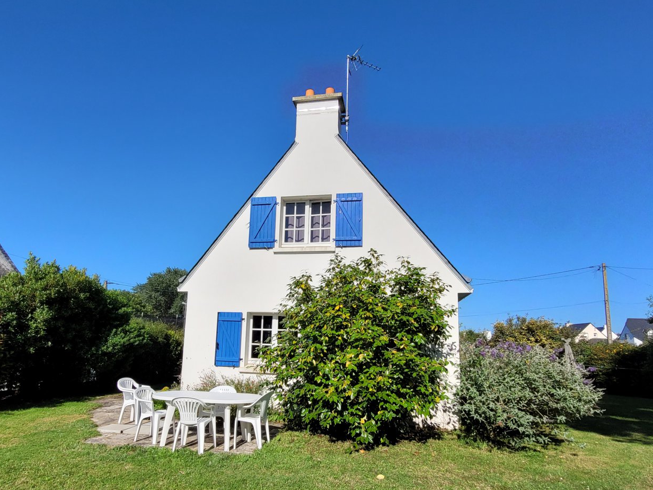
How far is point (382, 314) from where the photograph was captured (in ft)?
22.0

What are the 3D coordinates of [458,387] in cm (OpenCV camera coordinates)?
(244, 268, 753)

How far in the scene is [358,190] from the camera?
30.3 ft

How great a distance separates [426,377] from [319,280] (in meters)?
3.17

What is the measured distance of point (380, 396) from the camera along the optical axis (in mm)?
6330

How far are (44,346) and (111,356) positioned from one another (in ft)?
5.98

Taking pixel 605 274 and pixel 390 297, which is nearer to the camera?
pixel 390 297

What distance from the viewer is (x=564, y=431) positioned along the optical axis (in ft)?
24.6

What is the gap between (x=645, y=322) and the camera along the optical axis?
5751 cm

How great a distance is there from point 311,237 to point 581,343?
16.4m

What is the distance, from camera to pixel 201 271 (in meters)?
9.42

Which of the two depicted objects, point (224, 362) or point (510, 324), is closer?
point (224, 362)

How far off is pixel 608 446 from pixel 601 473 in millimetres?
2251

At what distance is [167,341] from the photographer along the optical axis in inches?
555

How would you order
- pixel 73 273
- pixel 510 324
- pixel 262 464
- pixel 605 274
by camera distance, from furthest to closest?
pixel 605 274 → pixel 510 324 → pixel 73 273 → pixel 262 464

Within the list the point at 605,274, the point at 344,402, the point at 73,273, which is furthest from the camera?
the point at 605,274

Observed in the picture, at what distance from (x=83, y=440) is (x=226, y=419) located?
246cm

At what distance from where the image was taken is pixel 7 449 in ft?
18.5

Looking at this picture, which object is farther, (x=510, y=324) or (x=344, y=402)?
(x=510, y=324)

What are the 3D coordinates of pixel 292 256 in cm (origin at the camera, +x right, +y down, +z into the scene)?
(-78, 32, 916)

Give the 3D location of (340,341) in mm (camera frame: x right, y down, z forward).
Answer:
(208, 1606, 6605)

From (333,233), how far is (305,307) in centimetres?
234

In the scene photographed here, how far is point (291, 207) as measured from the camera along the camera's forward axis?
9690 mm
